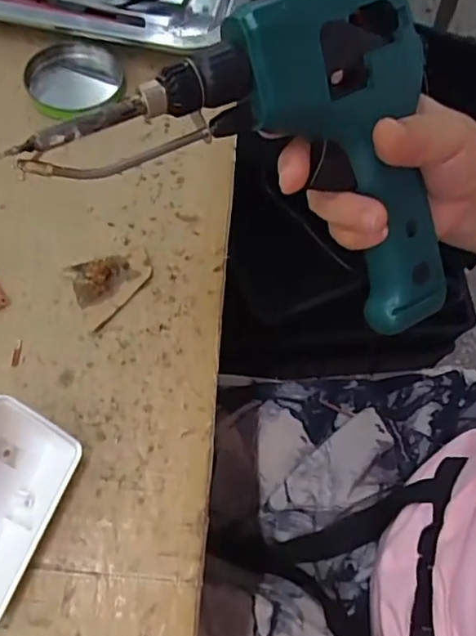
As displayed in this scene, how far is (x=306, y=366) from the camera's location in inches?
42.21

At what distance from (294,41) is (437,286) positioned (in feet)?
0.485

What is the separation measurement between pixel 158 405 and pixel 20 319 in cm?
9.5

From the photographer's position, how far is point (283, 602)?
0.443 metres

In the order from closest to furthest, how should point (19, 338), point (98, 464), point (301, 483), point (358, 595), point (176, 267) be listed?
1. point (98, 464)
2. point (19, 338)
3. point (176, 267)
4. point (358, 595)
5. point (301, 483)

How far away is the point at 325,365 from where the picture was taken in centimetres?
108.4

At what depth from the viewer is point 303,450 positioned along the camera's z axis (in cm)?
47.8

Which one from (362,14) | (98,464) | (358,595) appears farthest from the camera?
(358,595)

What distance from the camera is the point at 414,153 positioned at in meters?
0.266

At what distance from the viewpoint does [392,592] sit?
1.207 ft

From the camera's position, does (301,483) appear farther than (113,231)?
Yes

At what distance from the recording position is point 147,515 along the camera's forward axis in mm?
274

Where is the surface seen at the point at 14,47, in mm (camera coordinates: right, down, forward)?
(-163, -195, 421)

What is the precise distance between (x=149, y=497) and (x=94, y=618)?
2.31 inches

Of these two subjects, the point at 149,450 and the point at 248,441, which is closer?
the point at 149,450

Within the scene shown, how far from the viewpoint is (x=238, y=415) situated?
48.8 cm

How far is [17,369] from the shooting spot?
30.6 cm

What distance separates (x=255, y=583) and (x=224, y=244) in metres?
0.290

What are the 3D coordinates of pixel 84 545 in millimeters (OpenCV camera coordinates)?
(-73, 108, 265)

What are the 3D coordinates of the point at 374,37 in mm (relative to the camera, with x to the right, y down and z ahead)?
(59, -122, 261)

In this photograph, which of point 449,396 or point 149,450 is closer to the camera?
point 149,450

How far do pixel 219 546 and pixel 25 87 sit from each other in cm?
39.9

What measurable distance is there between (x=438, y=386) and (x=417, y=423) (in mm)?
36
